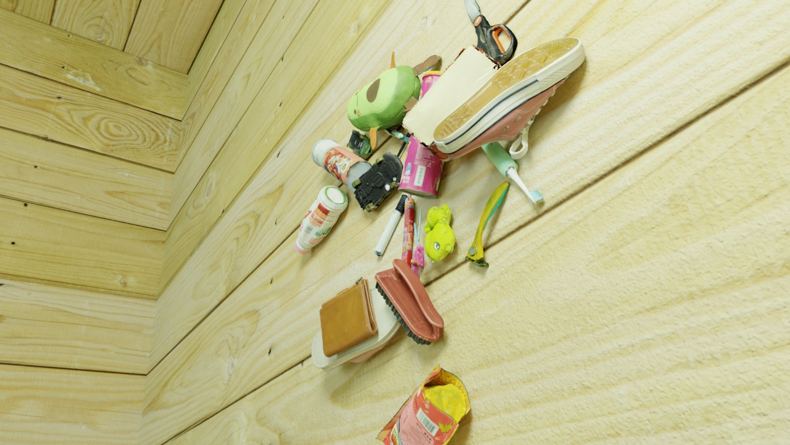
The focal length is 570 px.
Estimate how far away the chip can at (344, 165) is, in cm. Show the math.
Opposite edges: (314, 143), (360, 176)
Actual span parallel to the image plane ≈ 12.5 cm
Span in pixels = √((360 − 314)² + (176 − 143)²) = 57 px
Depth = focal length × actual span / span in pixels = 570 × 12.5 / 57 = 125.0 cm
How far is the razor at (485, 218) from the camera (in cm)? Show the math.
Opposite edges: (504, 181), (480, 266)
Actual span parallel to the image plane ≈ 13.3 cm
Span in pixels = √((504 − 480)² + (266 − 181)²) = 88 px
Depth = focal length × actual span / span in pixels = 570 × 13.3 / 88 = 86.1 cm
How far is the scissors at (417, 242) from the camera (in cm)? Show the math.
Opposite edges: (420, 207), (417, 276)
Actual span parallel to the image plane ≈ 11.6 cm
Span in pixels = √((420 − 417)² + (276 − 207)²) = 69 px
Depth = focal length × actual span / span in pixels = 570 × 11.6 / 69 = 95.8 cm
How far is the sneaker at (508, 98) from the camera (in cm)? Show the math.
Opposite edges: (447, 158), (577, 38)
Actual span parallel to the image plane ≈ 25.2 cm
Span in pixels = √((577 − 447)² + (158 − 38)²) = 177 px
Depth = focal length × actual span / span in pixels = 570 × 25.2 / 177 = 81.2 cm
